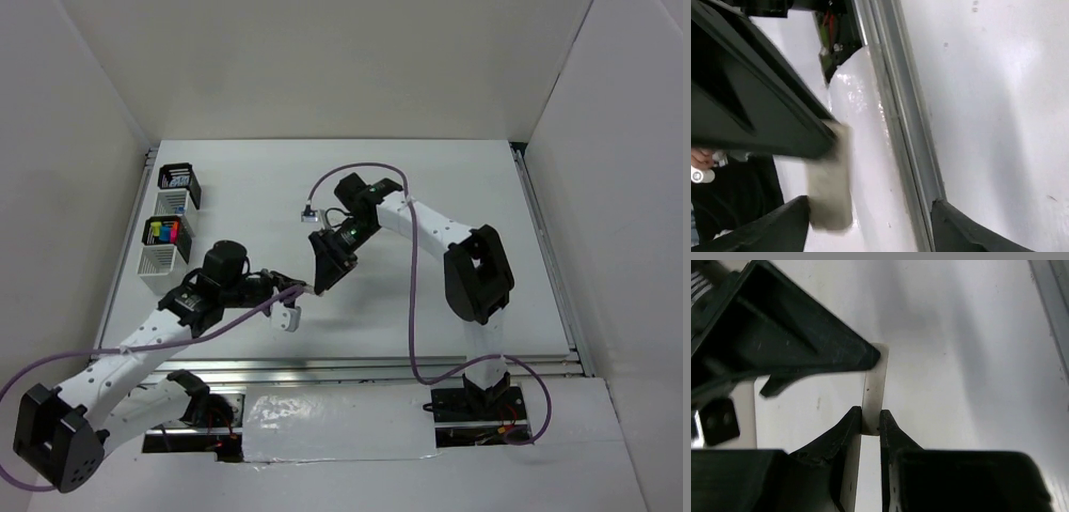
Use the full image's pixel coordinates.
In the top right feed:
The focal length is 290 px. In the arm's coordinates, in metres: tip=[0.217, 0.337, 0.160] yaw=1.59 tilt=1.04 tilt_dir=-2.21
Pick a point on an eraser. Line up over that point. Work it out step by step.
Eraser: pixel (830, 182)
Going straight down, the gripper lands at: (869, 203)
Error right in the image ~ -0.002 m
Error up in the image ~ 0.015 m
Image right, in the arm's axes = (cos(yaw), sin(yaw)) = (cos(1.59), sin(1.59)) = (-0.019, 1.000)
Image up, in the arm's axes = (-sin(yaw), cos(yaw)) = (-1.000, -0.019)
Move = error right * image right + error up * image up = -0.002 * (-0.019, 1.000) + 0.015 * (-1.000, -0.019) = (-0.015, -0.002) m
Target = tip + move = (0.217, 0.337) + (-0.015, -0.002) = (0.202, 0.335) m
Length of the move = sqrt((-0.015)**2 + (-0.002)**2) = 0.015 m
Lined up before moving (within 0.02 m)? 0.015 < 0.02, so yes
